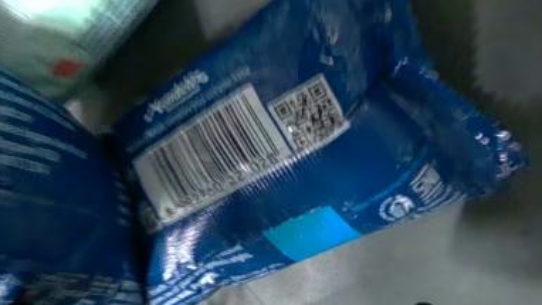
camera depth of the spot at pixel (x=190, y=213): 10.3 cm
